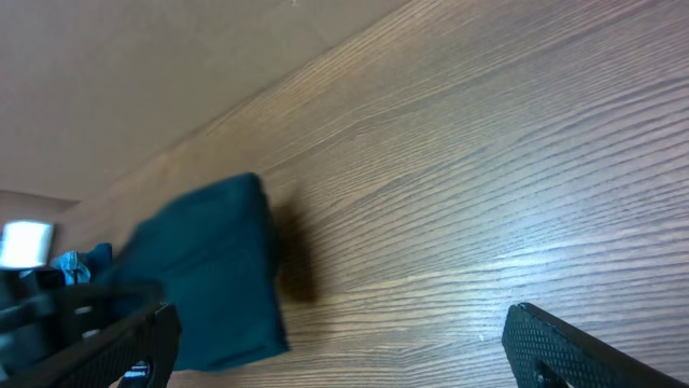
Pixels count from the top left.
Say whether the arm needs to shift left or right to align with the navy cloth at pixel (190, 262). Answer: Left.
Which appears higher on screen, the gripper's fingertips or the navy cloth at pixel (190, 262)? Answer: The navy cloth at pixel (190, 262).
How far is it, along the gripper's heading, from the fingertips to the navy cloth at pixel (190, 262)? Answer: 9.1in.
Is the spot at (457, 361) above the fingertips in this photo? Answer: No.
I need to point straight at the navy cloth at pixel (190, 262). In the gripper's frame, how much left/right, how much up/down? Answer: 6.4in to the left; 5.9in down.
